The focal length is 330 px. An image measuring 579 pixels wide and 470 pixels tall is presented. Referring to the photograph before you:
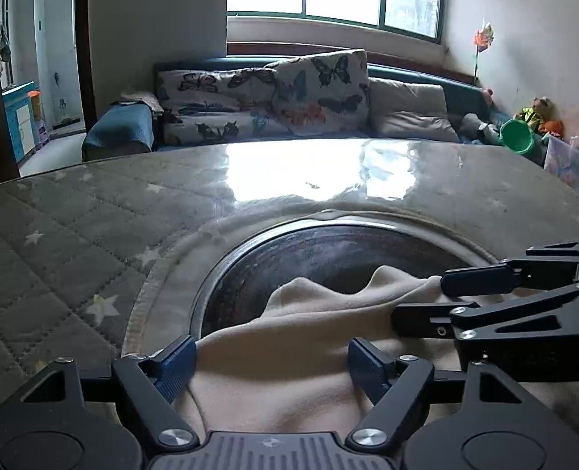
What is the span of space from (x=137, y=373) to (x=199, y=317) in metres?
0.12

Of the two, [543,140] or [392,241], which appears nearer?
[392,241]

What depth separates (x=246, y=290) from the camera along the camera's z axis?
0.22 meters

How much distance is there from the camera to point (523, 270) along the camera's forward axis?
169 mm

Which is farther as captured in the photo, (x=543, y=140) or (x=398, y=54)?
(x=398, y=54)

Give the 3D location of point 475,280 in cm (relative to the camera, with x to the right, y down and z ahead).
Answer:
(12.0, 2.7, 18.9)

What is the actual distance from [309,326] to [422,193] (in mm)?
266

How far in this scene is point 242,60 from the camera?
1633 mm

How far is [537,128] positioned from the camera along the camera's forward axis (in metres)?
1.75

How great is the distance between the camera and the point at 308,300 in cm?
19.1

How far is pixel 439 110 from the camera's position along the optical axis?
6.201ft

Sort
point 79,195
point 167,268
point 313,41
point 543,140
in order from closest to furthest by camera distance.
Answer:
point 167,268 < point 79,195 < point 543,140 < point 313,41

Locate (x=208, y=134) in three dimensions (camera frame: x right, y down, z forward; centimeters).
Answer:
(-36.0, -45.6, 142.5)

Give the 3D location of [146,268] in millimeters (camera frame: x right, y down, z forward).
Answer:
(-104, 24, 227)

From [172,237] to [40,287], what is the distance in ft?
0.38

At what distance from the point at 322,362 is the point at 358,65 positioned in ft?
6.22

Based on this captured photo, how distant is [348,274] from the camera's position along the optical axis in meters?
0.24

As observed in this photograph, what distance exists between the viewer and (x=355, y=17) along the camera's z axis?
2.35m

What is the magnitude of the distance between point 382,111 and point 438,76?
3.251ft

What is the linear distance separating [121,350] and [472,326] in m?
0.18

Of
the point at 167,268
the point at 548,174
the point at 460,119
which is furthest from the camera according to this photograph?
the point at 460,119

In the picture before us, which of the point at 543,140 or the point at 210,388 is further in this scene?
the point at 543,140

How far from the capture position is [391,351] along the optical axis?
0.553ft
